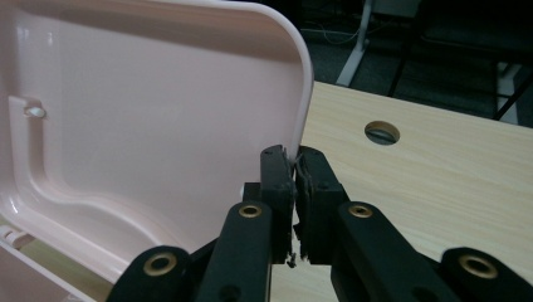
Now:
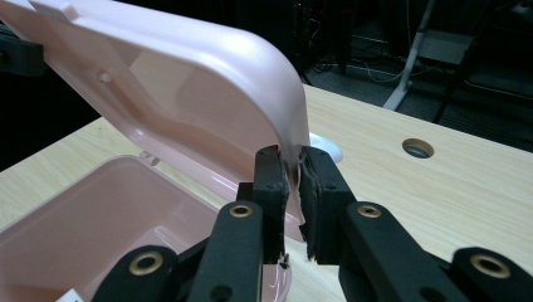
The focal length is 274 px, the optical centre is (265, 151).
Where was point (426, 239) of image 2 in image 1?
hidden
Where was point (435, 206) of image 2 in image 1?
[407, 205]
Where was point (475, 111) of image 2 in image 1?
[432, 64]
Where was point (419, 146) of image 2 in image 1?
[383, 129]
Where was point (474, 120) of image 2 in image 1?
[431, 73]
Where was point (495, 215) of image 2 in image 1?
[471, 206]
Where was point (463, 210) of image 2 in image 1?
[437, 205]
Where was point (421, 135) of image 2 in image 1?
[384, 115]
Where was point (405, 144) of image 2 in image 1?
[367, 128]
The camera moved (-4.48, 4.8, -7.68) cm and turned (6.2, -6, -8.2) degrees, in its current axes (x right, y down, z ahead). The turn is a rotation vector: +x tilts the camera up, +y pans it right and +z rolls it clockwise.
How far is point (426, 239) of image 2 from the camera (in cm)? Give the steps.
Same point in image 1: hidden, so can't triangulate
Estimated depth ≈ 33.8 cm
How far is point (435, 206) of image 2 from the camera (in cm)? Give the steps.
Same point in image 1: (407, 205)
Lens distortion: small
Without the rotation = (407, 205) rotated by (-6.2, 6, 8.2) degrees = (439, 265)
Parallax in y = 265 − 206 = 59 px
Pixels from centre = 265 − 151 = 114 px
Depth = (focal length × move down − pixels from centre × move ahead) / parallax = (274 × 4.8 − 114 × (-7.68)) / 59 = (1315.2 − (-875.52)) / 59 = 2190.72 / 59 = 37.1 cm
